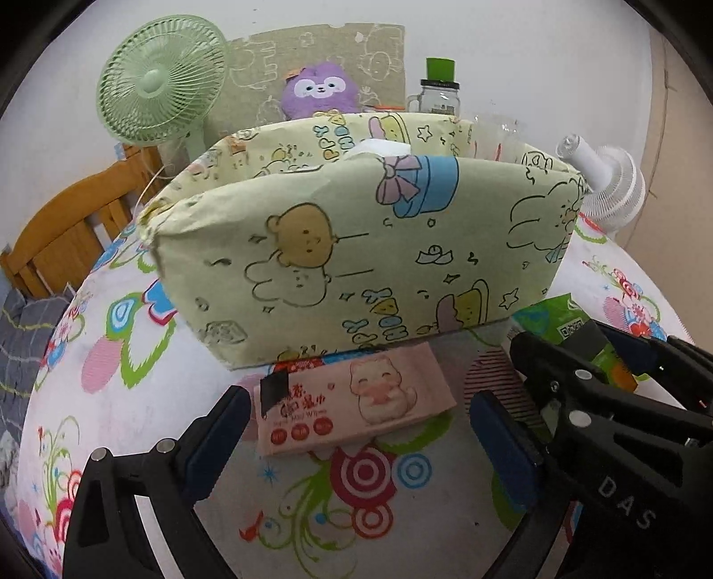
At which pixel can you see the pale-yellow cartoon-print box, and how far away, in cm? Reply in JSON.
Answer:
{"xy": [357, 250], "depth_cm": 9.1}

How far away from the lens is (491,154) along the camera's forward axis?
11.1 cm

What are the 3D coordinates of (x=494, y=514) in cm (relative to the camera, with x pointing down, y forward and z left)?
(8.8, 8.4, -5.9)

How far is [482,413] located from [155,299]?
0.798 feet

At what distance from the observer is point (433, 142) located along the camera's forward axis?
19.6 centimetres

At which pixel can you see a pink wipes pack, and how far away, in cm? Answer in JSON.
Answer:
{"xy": [357, 401], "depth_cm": 11.6}

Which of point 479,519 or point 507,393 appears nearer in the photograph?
point 479,519

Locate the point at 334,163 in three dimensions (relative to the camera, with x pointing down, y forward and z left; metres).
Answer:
(-0.043, 0.072, 0.007)

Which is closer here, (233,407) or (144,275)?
(233,407)

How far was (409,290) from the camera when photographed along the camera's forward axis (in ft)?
0.368

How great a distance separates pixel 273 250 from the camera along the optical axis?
0.084m

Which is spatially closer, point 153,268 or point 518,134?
point 518,134

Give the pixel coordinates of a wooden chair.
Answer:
(67, 232)

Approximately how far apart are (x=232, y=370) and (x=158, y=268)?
8.1cm

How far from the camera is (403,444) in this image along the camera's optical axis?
11.2 cm

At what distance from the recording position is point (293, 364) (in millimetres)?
143

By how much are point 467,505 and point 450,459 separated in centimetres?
2.4

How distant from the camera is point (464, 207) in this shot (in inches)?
3.39

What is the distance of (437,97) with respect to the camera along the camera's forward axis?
1.164 ft

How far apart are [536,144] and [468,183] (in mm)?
786
